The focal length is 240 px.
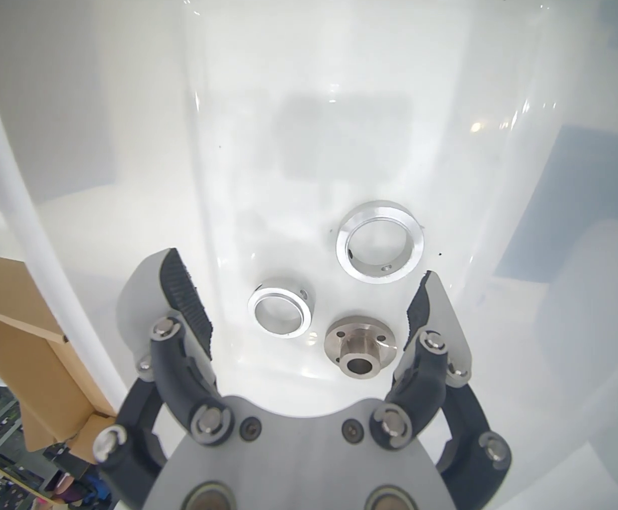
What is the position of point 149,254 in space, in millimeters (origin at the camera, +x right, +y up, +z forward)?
(-132, 1, 192)

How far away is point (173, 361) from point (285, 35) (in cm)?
15.0

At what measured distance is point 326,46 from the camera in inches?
4.52

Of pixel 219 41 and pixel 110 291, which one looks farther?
pixel 110 291

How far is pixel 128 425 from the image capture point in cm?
6.3

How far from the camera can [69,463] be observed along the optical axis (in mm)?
2164

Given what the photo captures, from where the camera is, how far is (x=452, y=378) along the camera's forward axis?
0.247 feet

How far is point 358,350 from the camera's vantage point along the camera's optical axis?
172 millimetres

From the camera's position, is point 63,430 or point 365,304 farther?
point 63,430

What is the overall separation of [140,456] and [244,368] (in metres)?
0.192

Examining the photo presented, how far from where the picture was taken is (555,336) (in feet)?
0.562

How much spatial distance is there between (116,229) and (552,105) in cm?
29.0

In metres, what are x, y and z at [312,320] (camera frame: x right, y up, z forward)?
(0.002, -0.053, 0.194)

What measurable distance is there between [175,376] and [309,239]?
0.375ft

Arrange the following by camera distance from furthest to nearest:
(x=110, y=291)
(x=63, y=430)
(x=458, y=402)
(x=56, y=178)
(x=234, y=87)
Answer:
(x=63, y=430)
(x=110, y=291)
(x=56, y=178)
(x=234, y=87)
(x=458, y=402)

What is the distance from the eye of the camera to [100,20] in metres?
0.122

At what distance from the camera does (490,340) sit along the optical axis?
6.99 inches

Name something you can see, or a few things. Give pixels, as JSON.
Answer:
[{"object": "large ring", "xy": [379, 270]}, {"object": "clear tray", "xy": [310, 143]}]
